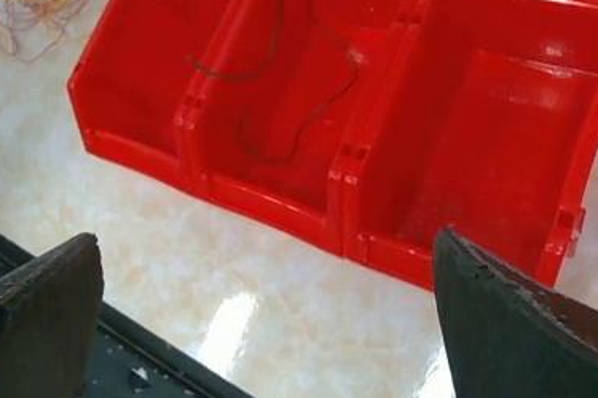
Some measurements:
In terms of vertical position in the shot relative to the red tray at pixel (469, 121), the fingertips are further down.
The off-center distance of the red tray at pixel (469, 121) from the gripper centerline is 13cm right.
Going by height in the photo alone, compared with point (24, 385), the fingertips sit higher.
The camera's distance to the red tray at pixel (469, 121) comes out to 42cm.
